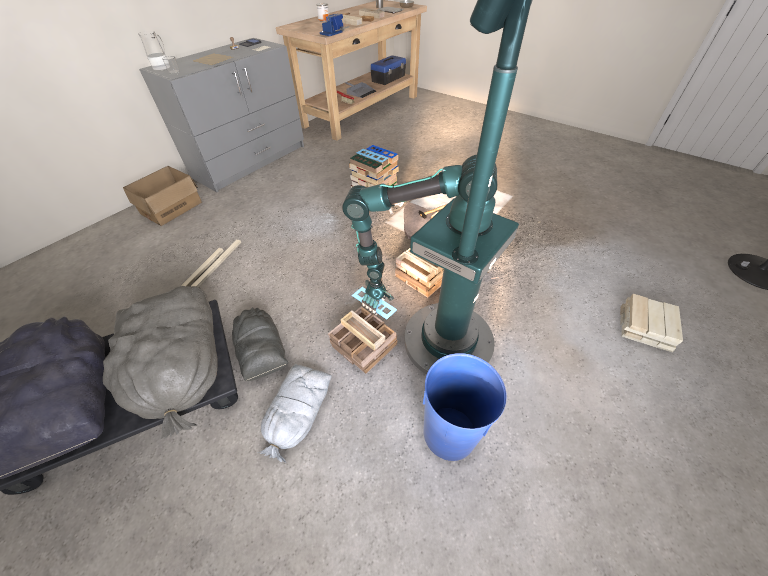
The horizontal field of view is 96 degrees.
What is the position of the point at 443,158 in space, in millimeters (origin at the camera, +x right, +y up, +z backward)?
(555, 1208, -3261)

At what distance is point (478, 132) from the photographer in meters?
3.61

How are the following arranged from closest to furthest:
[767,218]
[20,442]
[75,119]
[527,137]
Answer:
[20,442] → [75,119] → [767,218] → [527,137]

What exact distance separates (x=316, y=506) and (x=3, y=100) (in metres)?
2.84

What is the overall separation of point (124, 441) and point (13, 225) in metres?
1.84

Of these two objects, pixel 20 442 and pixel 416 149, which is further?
pixel 416 149

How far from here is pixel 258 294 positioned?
2170mm

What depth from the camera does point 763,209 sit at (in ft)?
8.76

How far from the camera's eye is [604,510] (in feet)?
4.54

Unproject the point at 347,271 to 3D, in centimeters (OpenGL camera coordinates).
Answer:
(-23.9, 10.8, -229.2)

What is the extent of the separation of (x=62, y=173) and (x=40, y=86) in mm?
528

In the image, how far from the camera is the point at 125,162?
2658mm

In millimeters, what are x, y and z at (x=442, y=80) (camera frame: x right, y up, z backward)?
(710, 2520, -4243)

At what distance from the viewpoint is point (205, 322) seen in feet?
5.38

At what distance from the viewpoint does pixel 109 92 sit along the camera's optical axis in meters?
2.40

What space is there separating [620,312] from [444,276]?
1248 mm

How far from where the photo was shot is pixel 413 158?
326.9cm

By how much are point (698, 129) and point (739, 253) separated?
4.699 feet

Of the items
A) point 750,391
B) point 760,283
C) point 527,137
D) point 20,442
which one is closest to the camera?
point 20,442

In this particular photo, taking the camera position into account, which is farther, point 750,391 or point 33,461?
point 750,391

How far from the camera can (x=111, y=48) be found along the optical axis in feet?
7.56

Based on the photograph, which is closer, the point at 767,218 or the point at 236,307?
the point at 236,307

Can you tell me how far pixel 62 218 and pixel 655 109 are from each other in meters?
4.96
